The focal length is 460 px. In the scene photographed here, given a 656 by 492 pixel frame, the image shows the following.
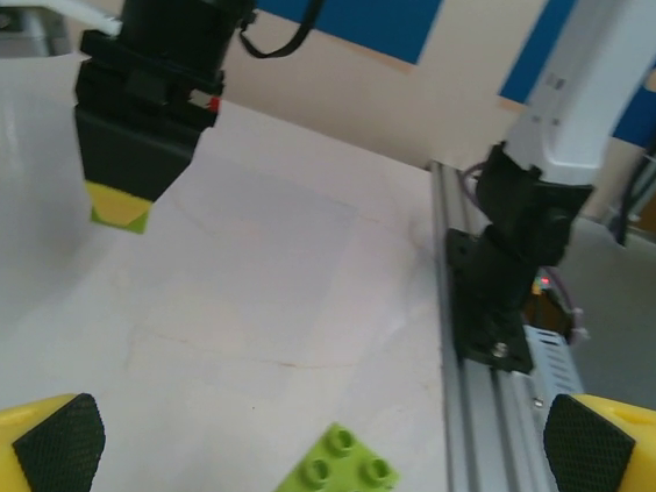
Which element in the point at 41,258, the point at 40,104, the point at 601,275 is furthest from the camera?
the point at 601,275

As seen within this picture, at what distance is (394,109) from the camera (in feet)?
2.276

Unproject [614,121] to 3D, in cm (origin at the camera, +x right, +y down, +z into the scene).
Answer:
(21.0, -9.1, 33.8)

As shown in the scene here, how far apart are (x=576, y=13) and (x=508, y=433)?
1.014 ft

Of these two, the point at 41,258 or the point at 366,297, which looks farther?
the point at 366,297

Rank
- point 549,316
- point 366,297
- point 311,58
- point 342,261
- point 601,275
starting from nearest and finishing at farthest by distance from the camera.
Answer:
point 366,297
point 342,261
point 549,316
point 601,275
point 311,58

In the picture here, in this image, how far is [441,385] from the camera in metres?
0.357

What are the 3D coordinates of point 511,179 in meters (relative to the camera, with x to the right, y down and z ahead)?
(0.152, -0.055, 0.384)

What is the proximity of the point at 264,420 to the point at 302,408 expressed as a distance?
2.8 cm

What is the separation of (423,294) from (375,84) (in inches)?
14.51

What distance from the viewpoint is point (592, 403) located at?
8.5cm

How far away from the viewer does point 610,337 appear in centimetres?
48.1

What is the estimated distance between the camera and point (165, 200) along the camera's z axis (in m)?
0.440

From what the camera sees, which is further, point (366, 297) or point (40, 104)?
point (40, 104)

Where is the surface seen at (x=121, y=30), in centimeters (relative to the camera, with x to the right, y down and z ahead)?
(-10.1, -10.5, 21.9)

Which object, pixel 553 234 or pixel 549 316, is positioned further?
pixel 549 316

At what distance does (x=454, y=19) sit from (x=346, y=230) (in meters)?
0.349

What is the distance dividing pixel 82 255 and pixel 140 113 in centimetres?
17.8

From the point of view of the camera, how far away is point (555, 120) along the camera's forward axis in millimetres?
344

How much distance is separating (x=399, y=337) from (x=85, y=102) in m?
0.285

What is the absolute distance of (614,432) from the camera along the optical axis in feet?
0.245

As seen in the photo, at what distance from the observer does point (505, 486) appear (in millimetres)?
302

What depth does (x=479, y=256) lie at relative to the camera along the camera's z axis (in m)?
0.435
